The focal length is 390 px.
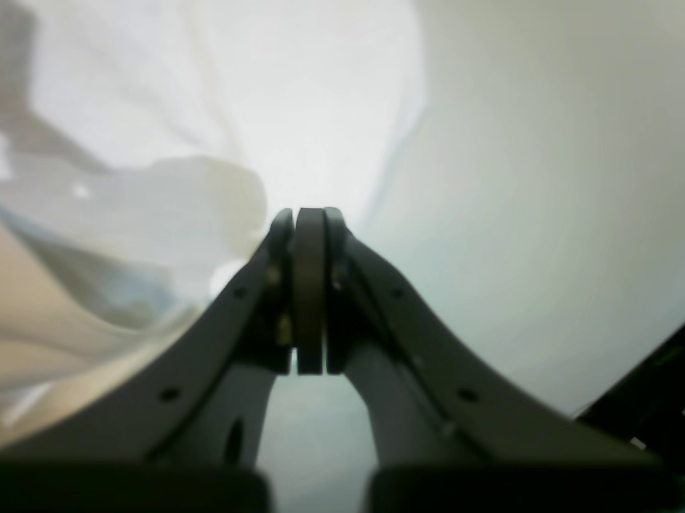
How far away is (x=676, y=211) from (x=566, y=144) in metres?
0.217

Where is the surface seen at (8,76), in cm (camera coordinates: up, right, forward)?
(5.0, -9.3, 10.8)

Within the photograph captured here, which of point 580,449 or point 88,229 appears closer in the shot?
point 580,449

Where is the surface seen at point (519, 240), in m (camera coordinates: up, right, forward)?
(0.011, 0.119, 0.264)

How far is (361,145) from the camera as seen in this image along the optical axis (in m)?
0.171

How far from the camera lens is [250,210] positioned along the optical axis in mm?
161

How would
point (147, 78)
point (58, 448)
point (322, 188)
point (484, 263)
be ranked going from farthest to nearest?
point (484, 263) > point (322, 188) > point (147, 78) > point (58, 448)

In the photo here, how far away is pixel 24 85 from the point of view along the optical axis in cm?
11.0

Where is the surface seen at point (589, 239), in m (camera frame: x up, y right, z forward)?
(0.014, 0.196, 0.309)

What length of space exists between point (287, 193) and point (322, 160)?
20 millimetres

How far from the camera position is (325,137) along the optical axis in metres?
0.161

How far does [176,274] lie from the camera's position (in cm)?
16.0

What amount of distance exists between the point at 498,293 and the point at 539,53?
0.516 feet

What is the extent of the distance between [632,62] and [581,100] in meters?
0.043

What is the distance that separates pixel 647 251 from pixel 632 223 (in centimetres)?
6.7

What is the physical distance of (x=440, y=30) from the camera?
164 mm

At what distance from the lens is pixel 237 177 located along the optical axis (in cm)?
15.2

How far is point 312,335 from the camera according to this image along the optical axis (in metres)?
0.094

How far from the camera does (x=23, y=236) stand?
0.128m

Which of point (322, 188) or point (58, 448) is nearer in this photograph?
point (58, 448)

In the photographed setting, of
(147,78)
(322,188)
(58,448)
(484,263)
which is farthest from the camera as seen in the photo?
(484,263)

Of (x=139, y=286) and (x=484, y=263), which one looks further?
(x=484, y=263)

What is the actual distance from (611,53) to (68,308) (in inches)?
11.70
